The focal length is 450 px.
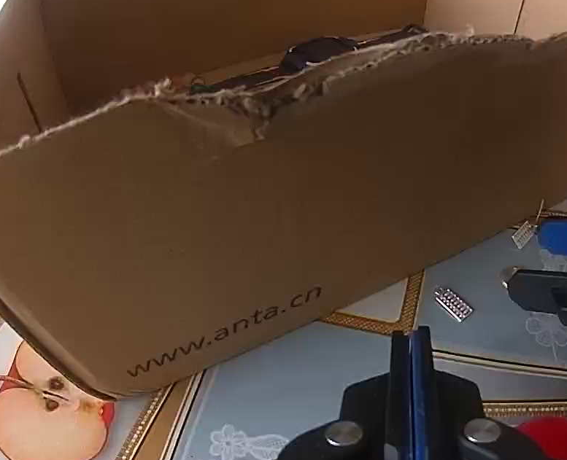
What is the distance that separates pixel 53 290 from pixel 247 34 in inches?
9.01

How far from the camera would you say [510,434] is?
0.07m

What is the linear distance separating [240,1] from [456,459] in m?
0.27

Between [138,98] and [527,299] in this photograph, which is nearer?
[138,98]

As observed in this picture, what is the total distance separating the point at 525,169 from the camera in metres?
0.15

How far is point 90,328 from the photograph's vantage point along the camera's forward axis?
4.40 inches

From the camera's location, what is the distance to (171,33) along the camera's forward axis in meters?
0.26

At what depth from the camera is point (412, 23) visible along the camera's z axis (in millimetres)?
311

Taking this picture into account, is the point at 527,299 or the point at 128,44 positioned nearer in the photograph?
the point at 527,299

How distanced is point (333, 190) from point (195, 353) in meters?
0.07

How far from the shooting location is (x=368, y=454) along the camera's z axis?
7.7 cm

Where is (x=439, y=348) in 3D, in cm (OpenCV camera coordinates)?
(5.5, 4.3, 15.1)

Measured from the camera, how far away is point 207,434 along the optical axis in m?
0.14

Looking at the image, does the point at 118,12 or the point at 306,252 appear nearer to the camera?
the point at 306,252

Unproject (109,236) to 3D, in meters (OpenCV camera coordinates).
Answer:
(-0.039, 0.001, 0.094)

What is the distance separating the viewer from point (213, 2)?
0.25 m

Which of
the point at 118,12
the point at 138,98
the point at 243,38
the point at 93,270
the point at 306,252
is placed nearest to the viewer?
the point at 138,98

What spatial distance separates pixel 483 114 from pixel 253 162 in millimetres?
69

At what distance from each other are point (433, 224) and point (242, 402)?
91 millimetres

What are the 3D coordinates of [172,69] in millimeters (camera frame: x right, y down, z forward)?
(-76, -101, 272)

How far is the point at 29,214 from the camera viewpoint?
8.0cm

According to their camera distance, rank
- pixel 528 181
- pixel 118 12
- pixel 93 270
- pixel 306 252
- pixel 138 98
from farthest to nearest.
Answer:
pixel 118 12
pixel 528 181
pixel 306 252
pixel 93 270
pixel 138 98

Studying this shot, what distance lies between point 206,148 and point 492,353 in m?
0.12
